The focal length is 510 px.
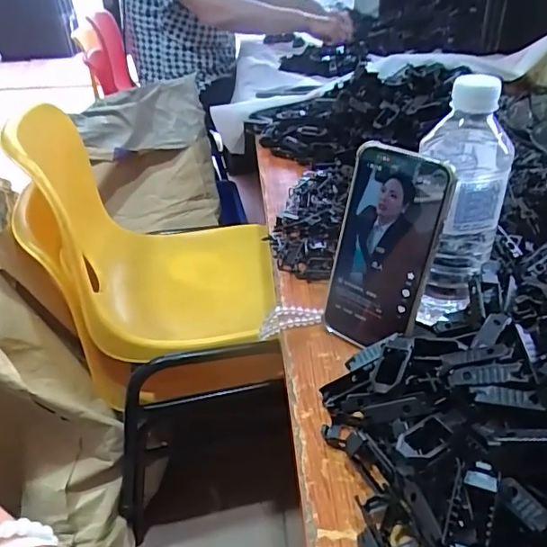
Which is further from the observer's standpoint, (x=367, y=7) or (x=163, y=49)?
(x=367, y=7)

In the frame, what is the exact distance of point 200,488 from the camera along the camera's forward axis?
2.832 feet

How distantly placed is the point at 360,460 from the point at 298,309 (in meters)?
0.17

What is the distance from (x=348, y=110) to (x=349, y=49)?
1.698 ft

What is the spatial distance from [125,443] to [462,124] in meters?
0.65

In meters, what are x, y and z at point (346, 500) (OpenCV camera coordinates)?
(0.048, 0.148, 0.333)

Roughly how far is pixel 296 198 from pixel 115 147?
583mm

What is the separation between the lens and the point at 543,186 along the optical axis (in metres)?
0.55

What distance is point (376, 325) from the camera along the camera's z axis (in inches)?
16.99

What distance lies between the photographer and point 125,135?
1.06 metres

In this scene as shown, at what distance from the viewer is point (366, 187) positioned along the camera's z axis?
1.337 feet

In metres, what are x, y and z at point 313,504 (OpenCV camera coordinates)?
(0.026, 0.150, 0.333)

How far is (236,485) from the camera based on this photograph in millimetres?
870

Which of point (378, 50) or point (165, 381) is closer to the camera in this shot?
point (165, 381)

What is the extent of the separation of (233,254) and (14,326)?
0.35 meters

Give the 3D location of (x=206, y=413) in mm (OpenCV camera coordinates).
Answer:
(-101, 211, 772)

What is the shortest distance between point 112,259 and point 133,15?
80.6 centimetres

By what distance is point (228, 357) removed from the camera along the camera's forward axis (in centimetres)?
72.3

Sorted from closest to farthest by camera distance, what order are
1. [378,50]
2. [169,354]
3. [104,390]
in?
[169,354], [104,390], [378,50]

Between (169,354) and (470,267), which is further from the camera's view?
(169,354)

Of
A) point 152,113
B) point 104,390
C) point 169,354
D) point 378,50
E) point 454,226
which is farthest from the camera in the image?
point 378,50

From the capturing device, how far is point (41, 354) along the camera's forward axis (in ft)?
2.48

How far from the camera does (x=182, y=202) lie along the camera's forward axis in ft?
3.84
